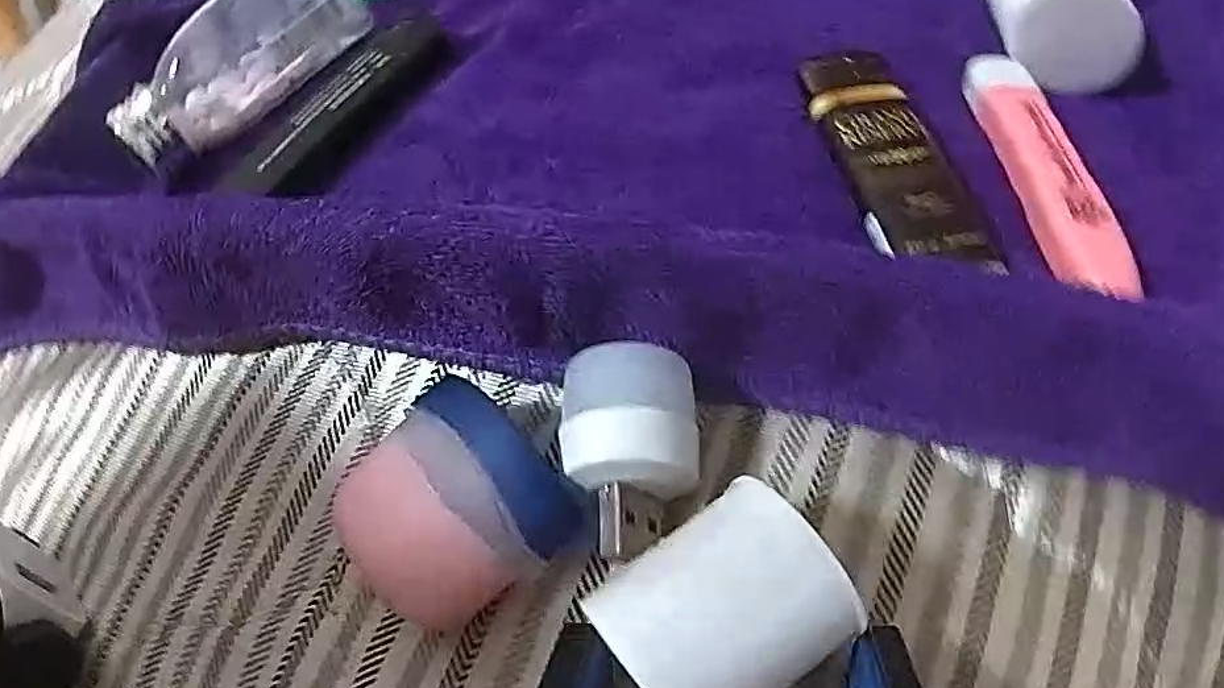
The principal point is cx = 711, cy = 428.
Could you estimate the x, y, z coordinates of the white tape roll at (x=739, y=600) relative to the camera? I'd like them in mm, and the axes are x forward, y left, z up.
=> (107, -1, -22)
